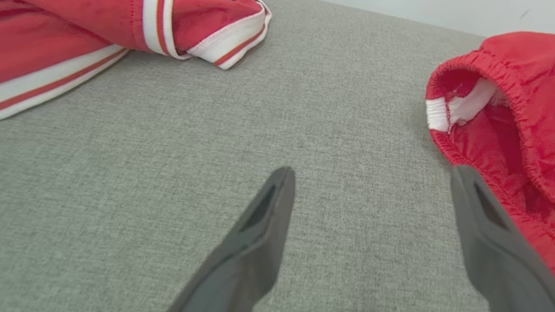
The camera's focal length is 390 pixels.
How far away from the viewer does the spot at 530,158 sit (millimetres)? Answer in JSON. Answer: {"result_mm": 182}
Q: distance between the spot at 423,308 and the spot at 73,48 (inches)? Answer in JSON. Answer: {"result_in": 9.2}
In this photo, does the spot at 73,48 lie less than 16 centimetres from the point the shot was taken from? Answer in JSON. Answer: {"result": false}
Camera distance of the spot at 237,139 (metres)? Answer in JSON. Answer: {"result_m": 0.228}
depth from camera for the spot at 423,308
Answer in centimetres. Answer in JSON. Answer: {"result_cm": 15.9}
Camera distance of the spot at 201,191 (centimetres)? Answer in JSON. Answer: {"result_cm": 20.3}
